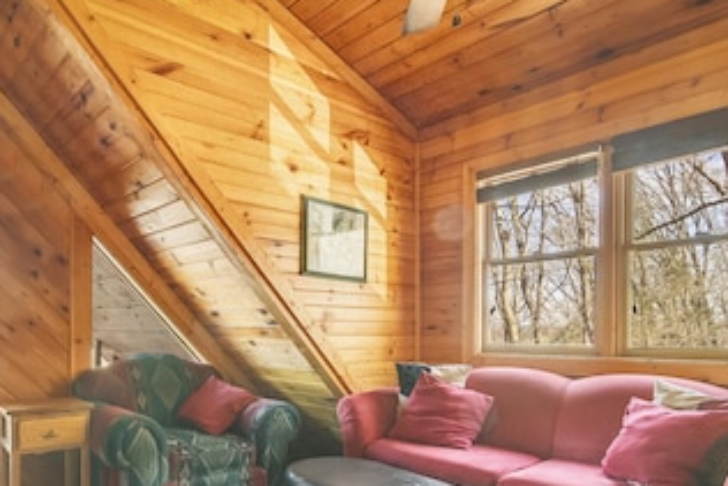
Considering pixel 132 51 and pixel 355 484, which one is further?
pixel 132 51

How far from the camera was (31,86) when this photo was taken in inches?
109

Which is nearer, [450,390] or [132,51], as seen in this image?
[132,51]

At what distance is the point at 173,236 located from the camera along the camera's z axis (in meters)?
3.03

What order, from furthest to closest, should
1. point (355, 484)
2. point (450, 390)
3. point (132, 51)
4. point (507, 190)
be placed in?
point (507, 190) > point (450, 390) > point (132, 51) > point (355, 484)

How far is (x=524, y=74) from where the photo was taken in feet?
11.3

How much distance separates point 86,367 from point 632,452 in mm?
2879

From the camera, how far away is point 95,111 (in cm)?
258

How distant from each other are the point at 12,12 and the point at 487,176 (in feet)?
8.91

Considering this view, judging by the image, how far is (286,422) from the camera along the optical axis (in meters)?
3.04

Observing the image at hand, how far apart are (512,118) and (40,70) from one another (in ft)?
8.61

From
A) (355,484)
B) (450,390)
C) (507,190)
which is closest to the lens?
(355,484)

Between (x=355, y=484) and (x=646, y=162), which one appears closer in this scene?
(x=355, y=484)

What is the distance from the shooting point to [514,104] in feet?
11.8

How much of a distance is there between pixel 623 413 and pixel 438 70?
2096mm

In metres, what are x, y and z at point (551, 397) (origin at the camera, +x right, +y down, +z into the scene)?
(0.95, 0.84, 2.94)

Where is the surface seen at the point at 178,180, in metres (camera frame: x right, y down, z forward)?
(-0.89, -0.27, 2.50)

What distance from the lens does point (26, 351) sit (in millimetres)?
2827

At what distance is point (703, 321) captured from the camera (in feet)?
9.85

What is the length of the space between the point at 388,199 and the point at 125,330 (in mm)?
2468

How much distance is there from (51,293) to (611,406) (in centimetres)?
308

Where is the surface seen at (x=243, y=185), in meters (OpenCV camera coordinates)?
(-0.63, -0.26, 2.73)

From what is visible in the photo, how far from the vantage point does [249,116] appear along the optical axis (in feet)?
9.17
